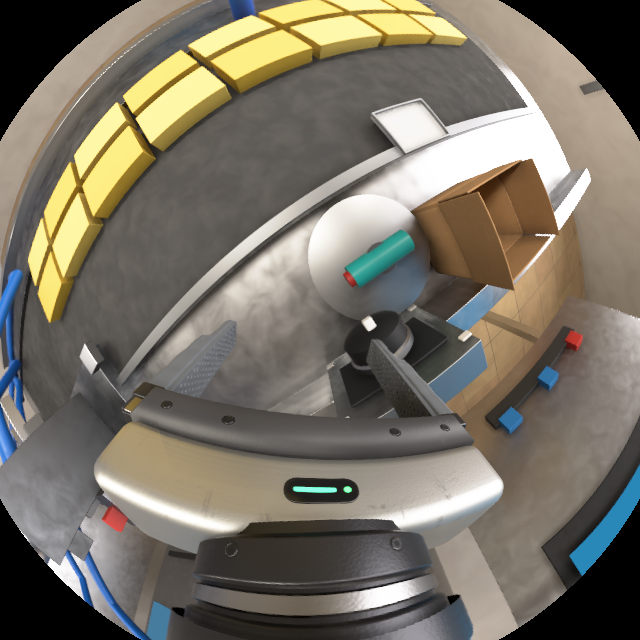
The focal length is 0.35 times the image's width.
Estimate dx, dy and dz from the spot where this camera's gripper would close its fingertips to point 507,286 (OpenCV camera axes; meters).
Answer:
(0.266, -0.066, 0.011)

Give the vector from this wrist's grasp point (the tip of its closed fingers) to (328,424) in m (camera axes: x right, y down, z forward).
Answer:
(0.019, 0.015, -0.135)

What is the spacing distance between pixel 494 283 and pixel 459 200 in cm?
12.7

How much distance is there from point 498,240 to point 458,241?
0.271 ft

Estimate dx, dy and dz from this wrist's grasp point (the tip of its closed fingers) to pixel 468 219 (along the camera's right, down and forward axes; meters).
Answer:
(0.206, -0.150, 0.011)

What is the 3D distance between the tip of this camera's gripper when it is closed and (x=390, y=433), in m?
0.145

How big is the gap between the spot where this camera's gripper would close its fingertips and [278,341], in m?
0.226

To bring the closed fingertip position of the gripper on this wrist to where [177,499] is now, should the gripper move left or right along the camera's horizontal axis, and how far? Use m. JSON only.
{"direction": "left", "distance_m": 0.017}

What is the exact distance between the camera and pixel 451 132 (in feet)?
0.943

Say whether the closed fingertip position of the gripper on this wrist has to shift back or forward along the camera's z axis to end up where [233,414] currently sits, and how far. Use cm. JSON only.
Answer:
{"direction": "back", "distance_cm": 14.0}

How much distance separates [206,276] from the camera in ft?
1.122

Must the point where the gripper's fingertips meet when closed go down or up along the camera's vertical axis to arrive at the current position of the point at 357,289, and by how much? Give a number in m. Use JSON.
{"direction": "up", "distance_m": 0.071}

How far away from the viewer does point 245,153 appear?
308mm

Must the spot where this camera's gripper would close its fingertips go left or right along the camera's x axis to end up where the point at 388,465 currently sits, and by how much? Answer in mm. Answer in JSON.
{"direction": "right", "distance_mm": 36}

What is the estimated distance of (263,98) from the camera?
271 mm

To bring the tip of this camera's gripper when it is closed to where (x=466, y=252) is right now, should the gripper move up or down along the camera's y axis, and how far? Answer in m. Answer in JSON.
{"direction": "up", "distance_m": 0.121}

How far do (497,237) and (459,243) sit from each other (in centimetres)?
8.3

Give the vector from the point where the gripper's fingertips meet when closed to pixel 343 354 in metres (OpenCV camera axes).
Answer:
(0.059, 0.043, 0.197)

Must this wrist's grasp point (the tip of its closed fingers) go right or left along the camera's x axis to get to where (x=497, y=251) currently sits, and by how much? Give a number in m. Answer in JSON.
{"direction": "right", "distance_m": 0.235}

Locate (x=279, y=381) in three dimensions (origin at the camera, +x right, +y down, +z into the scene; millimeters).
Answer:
(-85, 129, 447)
